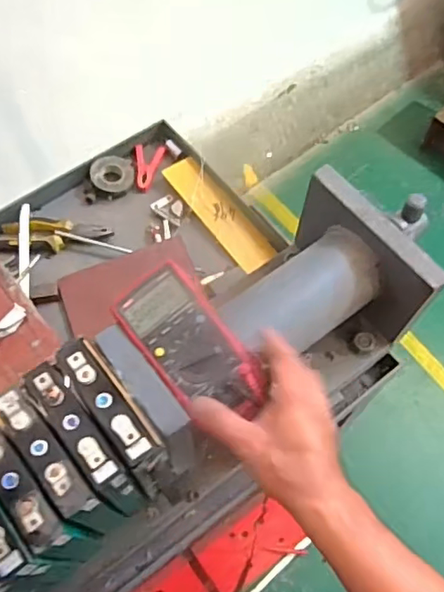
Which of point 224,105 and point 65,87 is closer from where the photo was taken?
point 65,87

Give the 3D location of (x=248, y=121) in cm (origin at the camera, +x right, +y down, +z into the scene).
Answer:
(8.3, -56.1, 184.5)

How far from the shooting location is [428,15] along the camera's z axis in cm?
206.9

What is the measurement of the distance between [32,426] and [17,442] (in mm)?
19

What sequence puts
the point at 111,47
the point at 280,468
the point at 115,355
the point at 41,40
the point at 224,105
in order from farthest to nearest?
the point at 224,105
the point at 111,47
the point at 41,40
the point at 115,355
the point at 280,468

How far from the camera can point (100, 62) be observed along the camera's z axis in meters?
1.45

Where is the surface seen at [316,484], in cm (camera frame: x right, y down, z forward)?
(7.3, 14.6, 43.1)

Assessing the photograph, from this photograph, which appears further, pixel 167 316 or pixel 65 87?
pixel 65 87

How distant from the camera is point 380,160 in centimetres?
189.0

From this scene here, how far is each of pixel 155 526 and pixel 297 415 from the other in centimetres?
32.9

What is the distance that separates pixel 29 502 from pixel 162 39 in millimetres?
1355

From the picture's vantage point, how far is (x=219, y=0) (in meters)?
1.55

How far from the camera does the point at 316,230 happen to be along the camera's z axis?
73.8 cm

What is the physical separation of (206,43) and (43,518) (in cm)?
146.4

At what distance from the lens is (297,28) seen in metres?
1.79

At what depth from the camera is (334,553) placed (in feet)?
1.35

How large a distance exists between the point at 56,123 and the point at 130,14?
1.072 ft

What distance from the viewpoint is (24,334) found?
2.752ft

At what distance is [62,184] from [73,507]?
673mm

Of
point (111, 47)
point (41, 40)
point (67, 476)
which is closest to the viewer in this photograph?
point (67, 476)

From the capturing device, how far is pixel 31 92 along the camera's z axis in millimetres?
1361

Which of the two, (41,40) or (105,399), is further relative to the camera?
(41,40)

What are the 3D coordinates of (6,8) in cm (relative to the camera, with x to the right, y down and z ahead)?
(-46.5, -61.7, 121.1)
